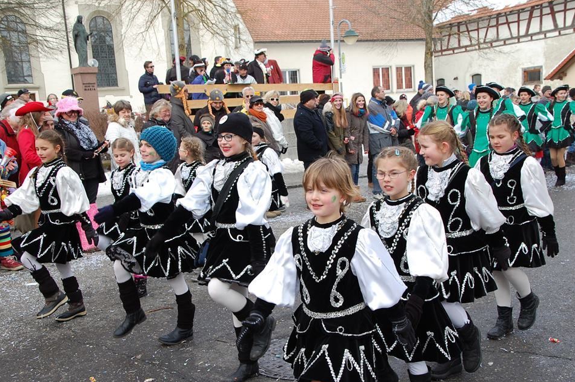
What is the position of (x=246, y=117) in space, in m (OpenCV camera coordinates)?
(-0.30, -0.53, 4.04)

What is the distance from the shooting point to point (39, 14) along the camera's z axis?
2729cm

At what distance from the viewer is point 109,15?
31.4 m

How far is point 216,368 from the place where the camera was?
4109 mm

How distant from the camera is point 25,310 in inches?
222

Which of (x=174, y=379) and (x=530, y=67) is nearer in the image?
(x=174, y=379)

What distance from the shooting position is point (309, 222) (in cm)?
298

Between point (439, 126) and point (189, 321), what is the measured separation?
8.27 ft

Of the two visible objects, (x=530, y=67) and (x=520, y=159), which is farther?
(x=530, y=67)

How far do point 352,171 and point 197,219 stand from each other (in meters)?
6.49

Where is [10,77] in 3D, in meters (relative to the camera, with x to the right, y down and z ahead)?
(-14.93, -6.09, 29.84)

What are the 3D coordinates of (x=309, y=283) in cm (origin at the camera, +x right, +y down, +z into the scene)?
(11, 48, 287)

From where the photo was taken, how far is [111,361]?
4.36 metres

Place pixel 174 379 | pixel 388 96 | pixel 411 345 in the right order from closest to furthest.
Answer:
pixel 411 345
pixel 174 379
pixel 388 96

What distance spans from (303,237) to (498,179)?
221 cm

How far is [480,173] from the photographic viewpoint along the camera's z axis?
371 cm

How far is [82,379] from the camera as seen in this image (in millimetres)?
4108

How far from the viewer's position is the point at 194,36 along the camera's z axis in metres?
32.7

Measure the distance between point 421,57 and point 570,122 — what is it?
92.3ft

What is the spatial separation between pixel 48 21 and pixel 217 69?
1856 centimetres

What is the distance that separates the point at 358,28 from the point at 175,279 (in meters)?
34.1

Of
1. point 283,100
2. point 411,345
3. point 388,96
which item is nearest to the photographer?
point 411,345
